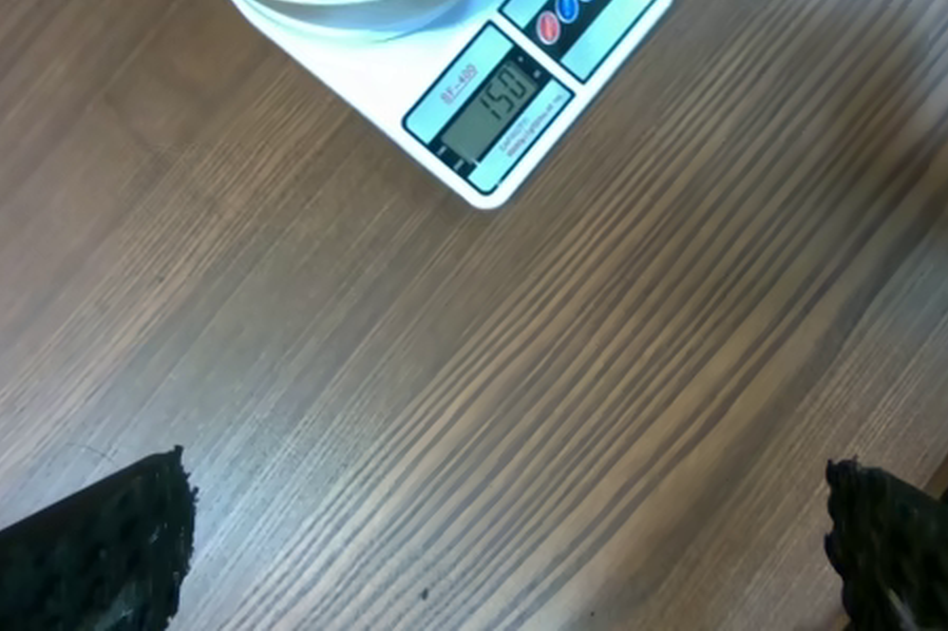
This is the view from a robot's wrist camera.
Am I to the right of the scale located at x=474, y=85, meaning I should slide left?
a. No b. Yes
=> b
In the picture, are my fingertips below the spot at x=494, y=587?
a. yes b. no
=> b
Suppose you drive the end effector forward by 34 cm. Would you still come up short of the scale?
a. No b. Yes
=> a
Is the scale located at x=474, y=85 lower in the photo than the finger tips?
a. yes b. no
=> b
